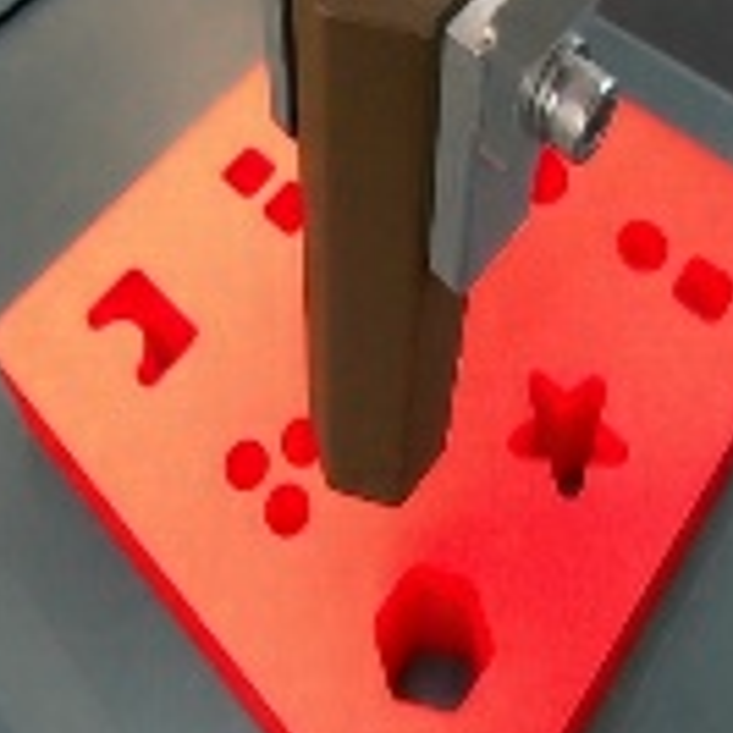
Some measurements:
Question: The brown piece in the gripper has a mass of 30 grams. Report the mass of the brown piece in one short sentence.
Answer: The brown piece has a mass of 30 grams.

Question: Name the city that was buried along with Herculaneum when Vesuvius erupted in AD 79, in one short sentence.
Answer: The city was Pompeii.

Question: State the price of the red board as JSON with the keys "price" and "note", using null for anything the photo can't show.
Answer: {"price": null, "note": "The price can't be told from the photo."}

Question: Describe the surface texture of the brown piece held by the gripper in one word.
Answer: Smooth

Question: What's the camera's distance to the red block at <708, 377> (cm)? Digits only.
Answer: 29.4

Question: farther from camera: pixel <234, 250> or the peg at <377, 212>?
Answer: pixel <234, 250>

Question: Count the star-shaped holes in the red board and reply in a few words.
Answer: One star-shaped hole

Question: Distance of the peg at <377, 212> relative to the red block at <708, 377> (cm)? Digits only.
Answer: 19.4

